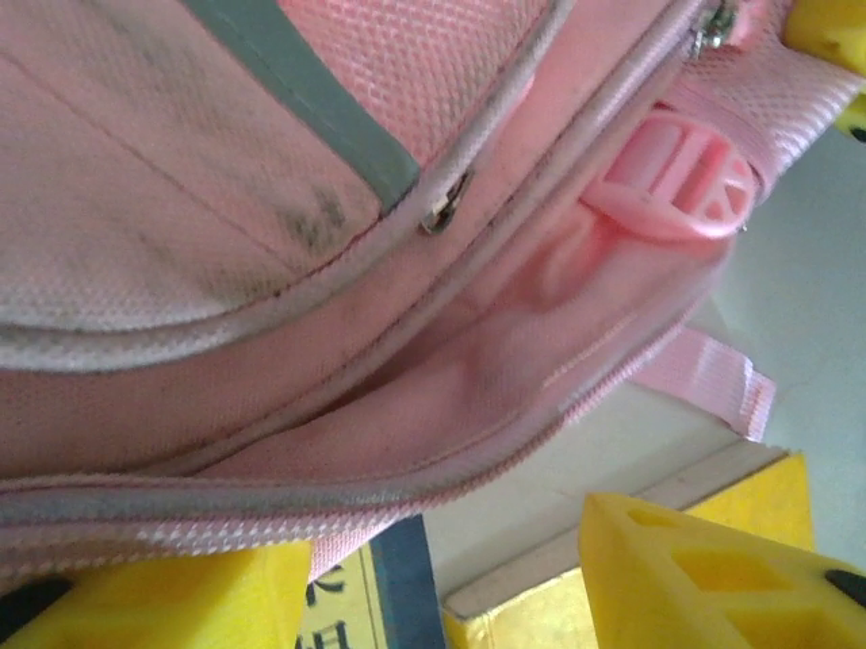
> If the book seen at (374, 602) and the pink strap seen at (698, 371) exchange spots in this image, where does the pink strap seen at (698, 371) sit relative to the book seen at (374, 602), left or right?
left
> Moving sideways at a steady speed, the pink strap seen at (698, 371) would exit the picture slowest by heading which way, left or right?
left
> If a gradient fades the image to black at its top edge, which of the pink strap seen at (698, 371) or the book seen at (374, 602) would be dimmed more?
the pink strap
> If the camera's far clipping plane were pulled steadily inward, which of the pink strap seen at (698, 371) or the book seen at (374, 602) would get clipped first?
the pink strap
